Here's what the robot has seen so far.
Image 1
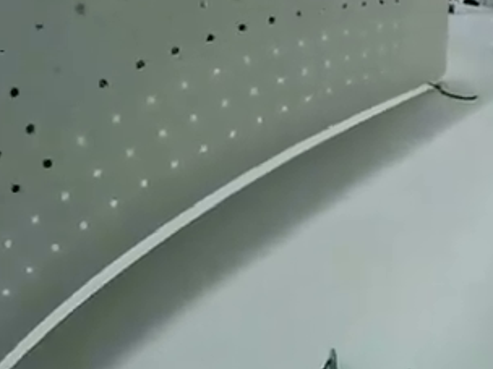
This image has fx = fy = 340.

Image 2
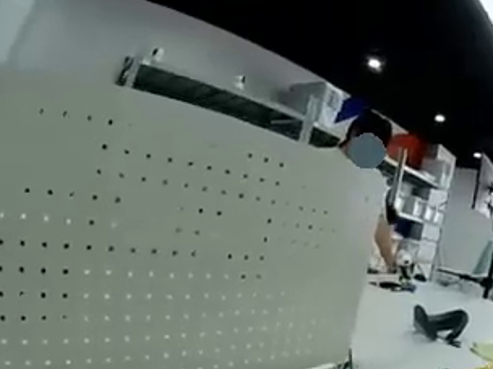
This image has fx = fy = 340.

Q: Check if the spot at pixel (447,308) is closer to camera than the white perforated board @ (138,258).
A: Nope.
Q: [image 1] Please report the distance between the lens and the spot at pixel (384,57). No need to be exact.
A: 33 cm.
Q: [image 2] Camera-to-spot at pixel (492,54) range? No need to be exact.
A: 258 cm.
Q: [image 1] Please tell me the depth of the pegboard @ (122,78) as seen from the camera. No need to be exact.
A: 20 cm.
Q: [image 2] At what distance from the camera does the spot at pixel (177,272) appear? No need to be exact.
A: 39 cm.
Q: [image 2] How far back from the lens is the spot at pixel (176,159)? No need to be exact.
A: 39 cm.
